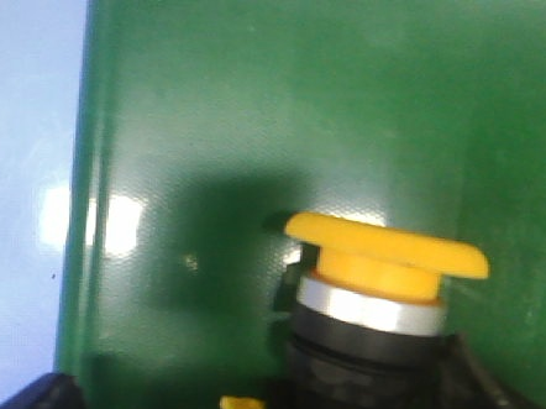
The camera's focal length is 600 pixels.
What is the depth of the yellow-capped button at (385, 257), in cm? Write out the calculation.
Actual span ≈ 1.3 cm
Opposite edges: (378, 295), (391, 228)
Apparent span = √((391 − 378)² + (295 − 228)²) = 68 px
Distance from the camera = focal length × actual span / apparent span = 600 × 1.3 / 68 = 11.5 cm
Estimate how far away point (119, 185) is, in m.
0.14
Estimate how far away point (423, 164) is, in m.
0.14
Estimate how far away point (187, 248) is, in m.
0.14
